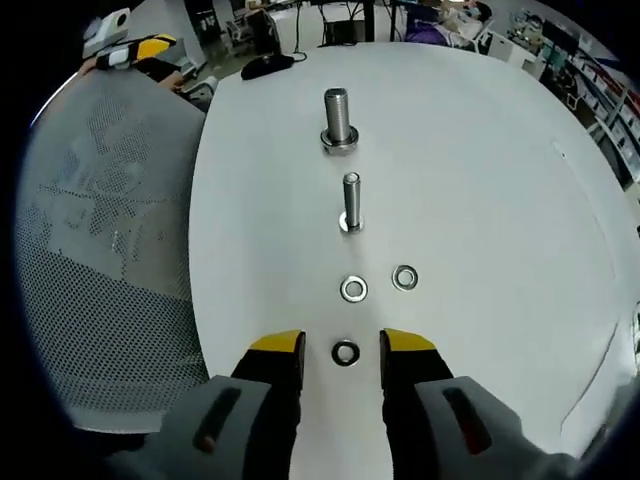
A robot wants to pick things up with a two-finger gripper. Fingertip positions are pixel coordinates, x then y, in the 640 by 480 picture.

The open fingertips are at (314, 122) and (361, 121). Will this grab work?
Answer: Yes

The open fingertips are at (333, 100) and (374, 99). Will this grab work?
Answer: No

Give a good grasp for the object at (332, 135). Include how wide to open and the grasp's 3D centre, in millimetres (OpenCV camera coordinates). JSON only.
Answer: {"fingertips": [[315, 124], [360, 116]], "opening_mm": 41, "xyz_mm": [3, -105, 167]}

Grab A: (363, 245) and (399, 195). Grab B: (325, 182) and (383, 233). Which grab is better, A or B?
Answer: B

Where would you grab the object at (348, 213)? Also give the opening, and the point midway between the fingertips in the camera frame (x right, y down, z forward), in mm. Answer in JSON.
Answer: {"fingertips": [[340, 184], [364, 231]], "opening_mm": 40, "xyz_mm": [12, -21, 139]}

